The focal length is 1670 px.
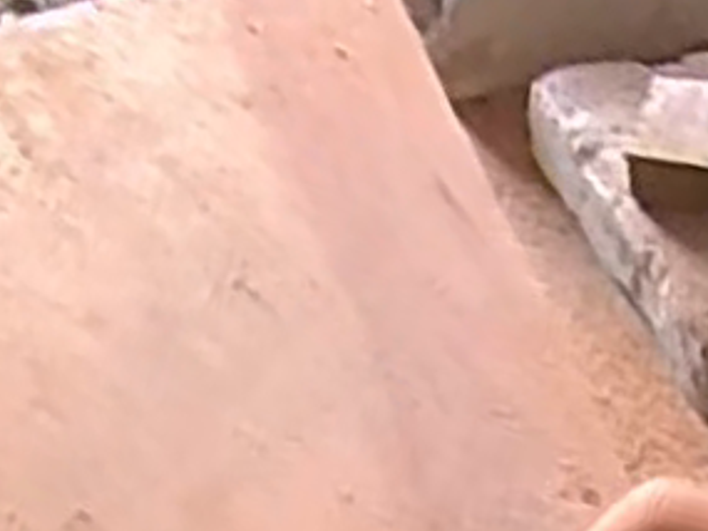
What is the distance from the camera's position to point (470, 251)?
558mm

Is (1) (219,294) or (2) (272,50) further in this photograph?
(2) (272,50)

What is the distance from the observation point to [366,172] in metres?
0.588

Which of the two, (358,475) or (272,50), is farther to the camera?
(272,50)

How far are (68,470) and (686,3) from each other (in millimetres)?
489

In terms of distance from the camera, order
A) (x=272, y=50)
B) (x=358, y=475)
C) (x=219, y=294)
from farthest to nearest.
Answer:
(x=272, y=50)
(x=219, y=294)
(x=358, y=475)

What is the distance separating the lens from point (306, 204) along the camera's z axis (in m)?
0.584

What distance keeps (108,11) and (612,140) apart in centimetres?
24.6

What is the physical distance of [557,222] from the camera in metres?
0.861

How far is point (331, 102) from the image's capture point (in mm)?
616

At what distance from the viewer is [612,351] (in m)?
0.794

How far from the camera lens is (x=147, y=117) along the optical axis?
24.64 inches

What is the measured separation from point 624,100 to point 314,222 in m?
0.264

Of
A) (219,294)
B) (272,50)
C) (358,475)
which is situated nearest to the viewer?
(358,475)

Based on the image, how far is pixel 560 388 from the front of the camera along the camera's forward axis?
0.521 metres

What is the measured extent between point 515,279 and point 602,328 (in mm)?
263

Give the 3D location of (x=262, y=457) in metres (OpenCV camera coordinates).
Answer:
(-0.028, 0.060, 0.520)

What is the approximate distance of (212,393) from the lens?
1.769 feet

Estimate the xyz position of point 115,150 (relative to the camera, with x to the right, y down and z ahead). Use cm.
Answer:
(-8.5, -4.1, 61.6)

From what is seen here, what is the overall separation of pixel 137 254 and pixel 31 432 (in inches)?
3.02

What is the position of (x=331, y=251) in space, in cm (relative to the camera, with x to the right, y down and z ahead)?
(-0.7, -0.5, 56.7)

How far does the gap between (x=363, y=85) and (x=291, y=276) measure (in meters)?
0.093
